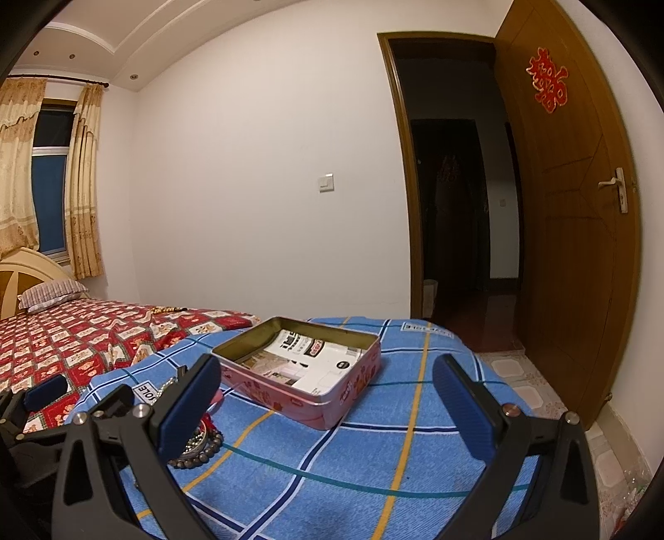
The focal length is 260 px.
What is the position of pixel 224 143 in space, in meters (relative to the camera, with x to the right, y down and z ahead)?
(-0.677, -0.957, 1.447)

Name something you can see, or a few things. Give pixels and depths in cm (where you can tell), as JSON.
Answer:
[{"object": "tin", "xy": [299, 374], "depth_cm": 34.2}, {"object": "open wooden door", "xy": [572, 249]}]

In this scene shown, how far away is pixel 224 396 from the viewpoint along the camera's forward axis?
0.965 feet

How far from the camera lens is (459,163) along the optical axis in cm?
235.1

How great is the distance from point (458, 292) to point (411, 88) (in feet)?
8.32

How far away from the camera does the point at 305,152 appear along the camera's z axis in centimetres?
133.0

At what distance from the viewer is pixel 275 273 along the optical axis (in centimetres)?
156.2

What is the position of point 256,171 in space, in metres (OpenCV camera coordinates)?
(-0.423, -0.700, 1.437)

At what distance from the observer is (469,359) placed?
0.30 m

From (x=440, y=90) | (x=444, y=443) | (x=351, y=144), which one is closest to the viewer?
(x=444, y=443)

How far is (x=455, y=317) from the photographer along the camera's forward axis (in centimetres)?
206.1

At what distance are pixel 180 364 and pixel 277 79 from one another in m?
1.71

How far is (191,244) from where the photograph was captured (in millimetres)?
1707

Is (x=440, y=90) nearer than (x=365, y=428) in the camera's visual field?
No

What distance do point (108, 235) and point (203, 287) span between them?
45.52 inches

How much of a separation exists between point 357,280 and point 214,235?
3.345 ft

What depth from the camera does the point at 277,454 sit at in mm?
196

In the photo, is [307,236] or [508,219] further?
[508,219]
